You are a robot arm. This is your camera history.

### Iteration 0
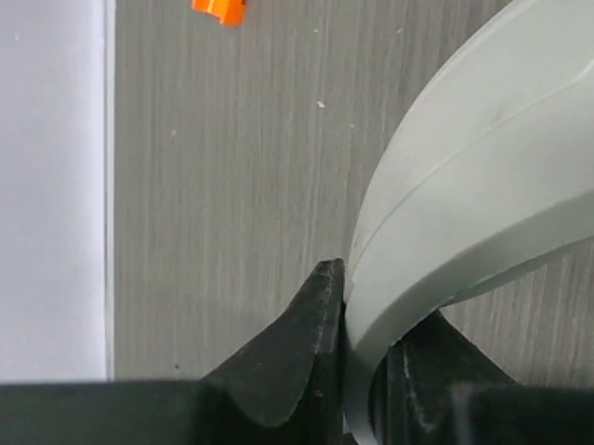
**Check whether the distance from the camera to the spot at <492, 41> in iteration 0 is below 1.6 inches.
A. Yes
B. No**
B. No


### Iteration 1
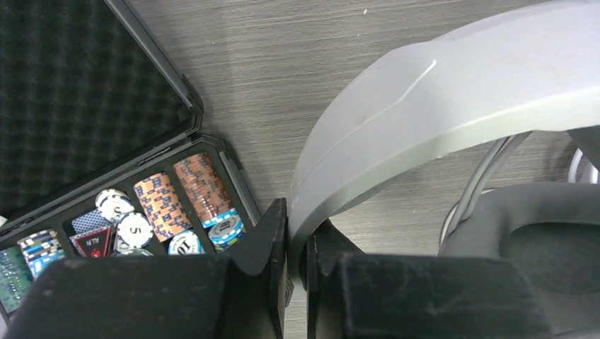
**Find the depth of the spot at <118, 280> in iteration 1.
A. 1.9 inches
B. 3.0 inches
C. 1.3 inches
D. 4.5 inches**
C. 1.3 inches

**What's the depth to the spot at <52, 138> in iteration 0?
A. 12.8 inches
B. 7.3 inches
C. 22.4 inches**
C. 22.4 inches


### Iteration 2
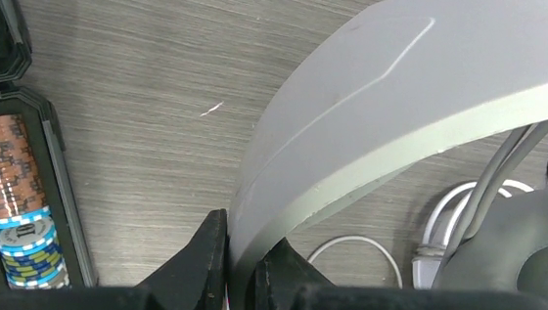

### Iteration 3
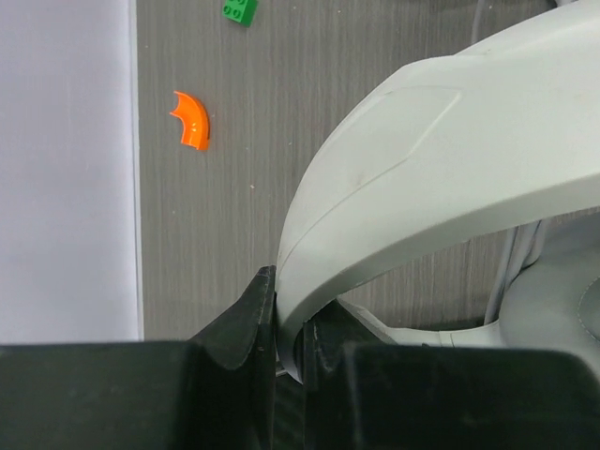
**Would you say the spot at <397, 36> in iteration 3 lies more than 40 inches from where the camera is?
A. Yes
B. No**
B. No

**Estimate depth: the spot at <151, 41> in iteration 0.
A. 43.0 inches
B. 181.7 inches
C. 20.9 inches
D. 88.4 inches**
C. 20.9 inches

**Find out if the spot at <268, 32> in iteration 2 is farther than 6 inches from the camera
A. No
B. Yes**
B. Yes

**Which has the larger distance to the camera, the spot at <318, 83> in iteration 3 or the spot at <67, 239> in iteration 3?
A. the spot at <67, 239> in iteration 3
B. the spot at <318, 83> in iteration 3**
A. the spot at <67, 239> in iteration 3

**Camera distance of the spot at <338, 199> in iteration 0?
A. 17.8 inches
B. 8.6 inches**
A. 17.8 inches

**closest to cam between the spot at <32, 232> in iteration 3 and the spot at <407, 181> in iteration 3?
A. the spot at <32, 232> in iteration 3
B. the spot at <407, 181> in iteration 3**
B. the spot at <407, 181> in iteration 3

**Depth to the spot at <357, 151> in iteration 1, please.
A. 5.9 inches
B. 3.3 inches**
B. 3.3 inches

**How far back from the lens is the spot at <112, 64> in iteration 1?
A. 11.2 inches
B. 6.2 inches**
A. 11.2 inches

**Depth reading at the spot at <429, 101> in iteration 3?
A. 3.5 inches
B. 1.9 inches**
A. 3.5 inches

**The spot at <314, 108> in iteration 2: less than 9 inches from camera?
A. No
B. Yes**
B. Yes

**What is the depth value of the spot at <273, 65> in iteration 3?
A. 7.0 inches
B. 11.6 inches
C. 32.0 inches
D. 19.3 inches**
D. 19.3 inches

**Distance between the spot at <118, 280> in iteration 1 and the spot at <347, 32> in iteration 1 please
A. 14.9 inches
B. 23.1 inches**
A. 14.9 inches

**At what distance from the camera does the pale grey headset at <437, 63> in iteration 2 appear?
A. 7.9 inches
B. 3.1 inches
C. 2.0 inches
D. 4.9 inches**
B. 3.1 inches

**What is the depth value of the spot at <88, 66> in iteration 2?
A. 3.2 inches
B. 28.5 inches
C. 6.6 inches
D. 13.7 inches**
D. 13.7 inches

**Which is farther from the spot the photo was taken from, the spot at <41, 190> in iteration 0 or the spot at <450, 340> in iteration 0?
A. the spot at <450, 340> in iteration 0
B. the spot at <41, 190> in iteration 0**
B. the spot at <41, 190> in iteration 0

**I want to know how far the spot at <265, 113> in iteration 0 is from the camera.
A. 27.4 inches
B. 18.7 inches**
B. 18.7 inches

